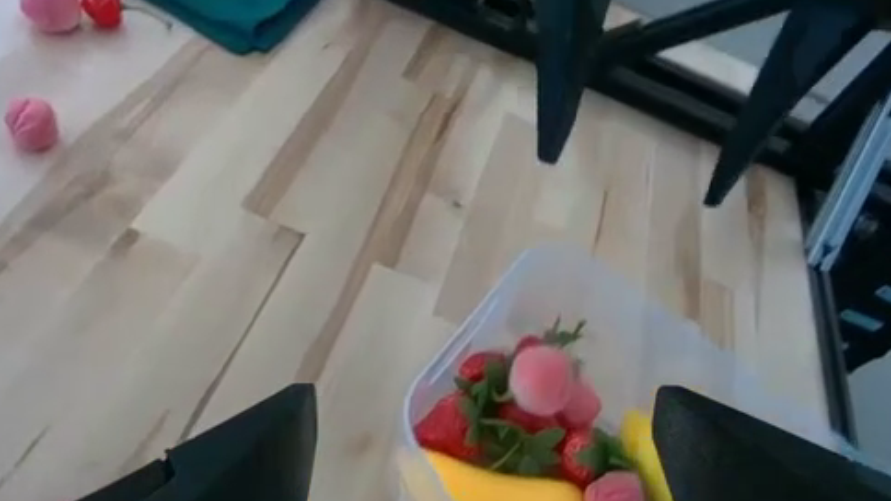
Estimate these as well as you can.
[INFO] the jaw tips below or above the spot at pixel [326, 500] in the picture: above
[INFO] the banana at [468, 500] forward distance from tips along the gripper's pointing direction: 12.1 cm
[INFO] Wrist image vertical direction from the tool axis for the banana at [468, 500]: down
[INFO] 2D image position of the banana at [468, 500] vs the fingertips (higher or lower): lower
